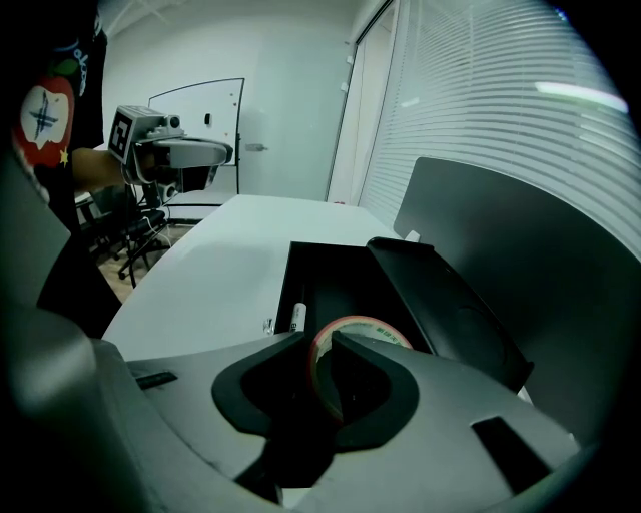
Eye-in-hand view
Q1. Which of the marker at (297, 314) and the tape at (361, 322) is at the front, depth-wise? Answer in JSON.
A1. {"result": "tape"}

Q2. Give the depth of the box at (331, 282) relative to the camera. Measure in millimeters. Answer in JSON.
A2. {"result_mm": 236}

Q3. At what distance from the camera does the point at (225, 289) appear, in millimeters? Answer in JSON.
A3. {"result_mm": 190}

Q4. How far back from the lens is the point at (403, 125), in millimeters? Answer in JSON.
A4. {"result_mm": 421}

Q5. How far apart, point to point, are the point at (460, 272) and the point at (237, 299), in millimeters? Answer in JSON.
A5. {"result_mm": 392}

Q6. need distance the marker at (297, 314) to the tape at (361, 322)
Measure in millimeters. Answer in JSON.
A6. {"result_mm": 70}

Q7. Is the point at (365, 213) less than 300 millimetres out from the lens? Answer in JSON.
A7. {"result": false}

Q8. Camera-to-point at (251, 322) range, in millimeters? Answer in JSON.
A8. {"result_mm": 160}

